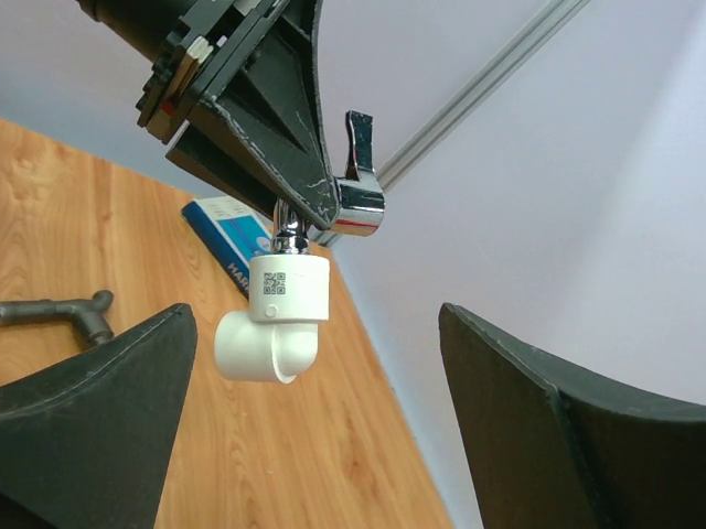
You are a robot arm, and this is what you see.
The Euclidean distance from the white plastic elbow fitting near (273, 325) to the spot at (579, 460) measures 15.1 cm.
The spot at (417, 337) lies at a distance from the spot at (623, 393) of about 71.6 cm.
The white plastic elbow fitting near (273, 325) lies at roughly 20.8 cm from the camera.
